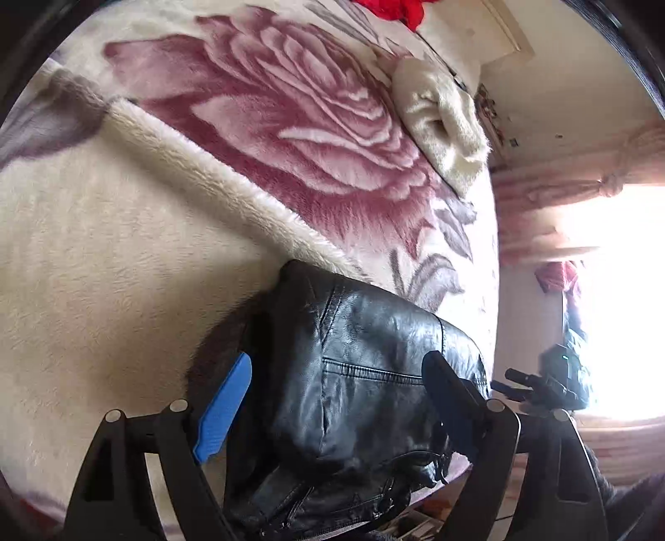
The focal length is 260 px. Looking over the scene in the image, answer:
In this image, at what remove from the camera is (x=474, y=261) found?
0.57 meters

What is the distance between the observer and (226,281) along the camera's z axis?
186mm

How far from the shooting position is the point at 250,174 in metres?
0.21

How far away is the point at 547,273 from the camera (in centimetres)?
110.0

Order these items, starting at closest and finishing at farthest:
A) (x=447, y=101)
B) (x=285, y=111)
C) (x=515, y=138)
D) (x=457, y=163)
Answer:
1. (x=285, y=111)
2. (x=447, y=101)
3. (x=457, y=163)
4. (x=515, y=138)

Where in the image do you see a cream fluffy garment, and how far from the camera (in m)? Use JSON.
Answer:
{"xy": [444, 124], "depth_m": 0.371}

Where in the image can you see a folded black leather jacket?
(366,374)

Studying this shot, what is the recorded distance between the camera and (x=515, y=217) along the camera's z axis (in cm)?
128.2

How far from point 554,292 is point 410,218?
1.33 metres

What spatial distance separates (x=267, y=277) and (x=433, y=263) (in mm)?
309

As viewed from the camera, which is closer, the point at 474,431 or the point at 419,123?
the point at 474,431

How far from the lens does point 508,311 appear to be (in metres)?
1.28

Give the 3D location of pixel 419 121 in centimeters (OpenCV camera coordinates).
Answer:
(15.9, -30.2, 39.4)

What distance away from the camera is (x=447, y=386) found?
0.09 meters

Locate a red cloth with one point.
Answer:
[395,10]

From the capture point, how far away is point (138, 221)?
136 mm

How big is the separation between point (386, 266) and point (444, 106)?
0.31 metres

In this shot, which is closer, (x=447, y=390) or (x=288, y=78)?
(x=447, y=390)

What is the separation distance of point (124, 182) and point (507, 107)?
2.00 m

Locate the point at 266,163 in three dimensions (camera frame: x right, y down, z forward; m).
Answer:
(-0.065, -0.114, 0.222)
